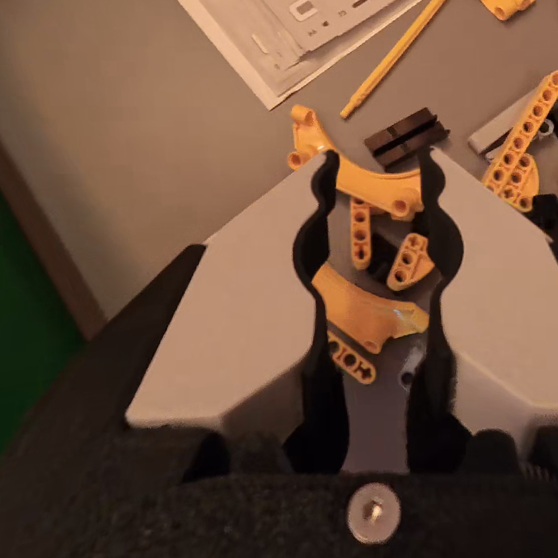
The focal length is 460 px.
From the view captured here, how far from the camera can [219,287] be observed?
0.090 meters

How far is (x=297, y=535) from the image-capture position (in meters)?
0.054

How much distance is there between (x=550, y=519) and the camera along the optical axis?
4.9 cm

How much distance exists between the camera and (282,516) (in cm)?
5.6

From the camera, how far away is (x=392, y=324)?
0.180 meters

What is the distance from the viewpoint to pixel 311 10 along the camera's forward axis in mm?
190

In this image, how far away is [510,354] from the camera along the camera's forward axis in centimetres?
6.8

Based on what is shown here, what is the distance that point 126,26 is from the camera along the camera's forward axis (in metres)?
0.209

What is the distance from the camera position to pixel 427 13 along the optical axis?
179mm
